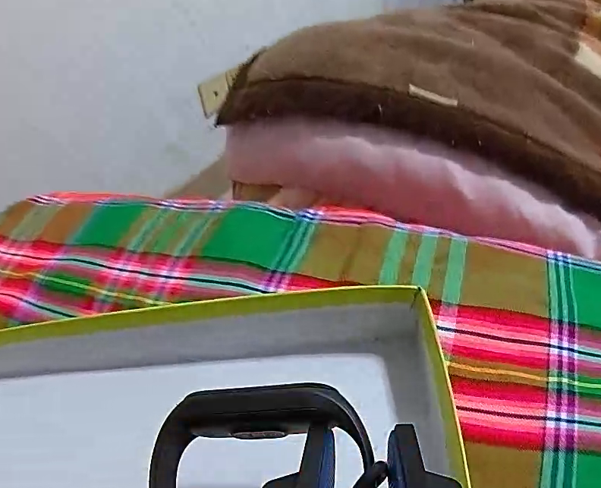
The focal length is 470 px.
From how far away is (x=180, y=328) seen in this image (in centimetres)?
19.9

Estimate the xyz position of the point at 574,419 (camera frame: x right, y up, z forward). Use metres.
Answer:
(0.108, -0.067, 0.152)

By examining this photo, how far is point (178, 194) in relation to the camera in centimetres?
115.1

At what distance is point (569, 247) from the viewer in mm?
291

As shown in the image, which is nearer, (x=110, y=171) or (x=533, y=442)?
(x=533, y=442)

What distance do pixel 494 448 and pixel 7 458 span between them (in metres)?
0.228

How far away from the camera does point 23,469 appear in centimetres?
17.7

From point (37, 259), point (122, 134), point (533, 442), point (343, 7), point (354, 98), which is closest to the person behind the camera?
point (533, 442)

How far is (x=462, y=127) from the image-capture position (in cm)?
32.7

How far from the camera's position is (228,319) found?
195 mm

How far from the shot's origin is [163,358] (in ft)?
0.685

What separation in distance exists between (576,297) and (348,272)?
115mm

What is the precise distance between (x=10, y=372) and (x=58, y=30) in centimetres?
79.6

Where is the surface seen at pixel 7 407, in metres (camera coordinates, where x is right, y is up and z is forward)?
(-0.164, -0.080, 0.209)

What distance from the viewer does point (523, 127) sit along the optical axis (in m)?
0.329

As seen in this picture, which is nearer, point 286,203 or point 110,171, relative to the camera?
point 286,203

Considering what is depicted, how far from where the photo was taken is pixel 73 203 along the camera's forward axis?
1.134 ft

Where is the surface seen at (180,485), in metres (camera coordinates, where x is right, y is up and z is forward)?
(-0.050, -0.092, 0.163)

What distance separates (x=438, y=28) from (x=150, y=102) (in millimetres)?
746

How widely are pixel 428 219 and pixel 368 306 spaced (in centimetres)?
17.3

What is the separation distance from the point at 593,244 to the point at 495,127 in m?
0.114

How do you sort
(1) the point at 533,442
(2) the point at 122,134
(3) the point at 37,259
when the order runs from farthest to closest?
(2) the point at 122,134 → (3) the point at 37,259 → (1) the point at 533,442
